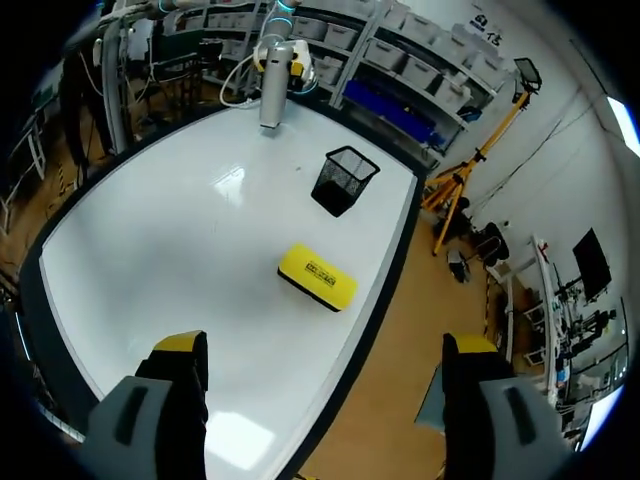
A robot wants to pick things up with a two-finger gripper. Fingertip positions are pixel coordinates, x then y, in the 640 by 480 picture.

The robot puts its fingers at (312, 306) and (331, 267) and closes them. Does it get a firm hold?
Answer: Yes

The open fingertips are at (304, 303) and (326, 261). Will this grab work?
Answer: Yes

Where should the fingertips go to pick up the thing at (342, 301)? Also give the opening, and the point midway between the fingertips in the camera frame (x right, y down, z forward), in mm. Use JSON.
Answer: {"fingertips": [[293, 301], [326, 258]], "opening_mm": 88, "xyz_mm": [-20, 49, 302]}

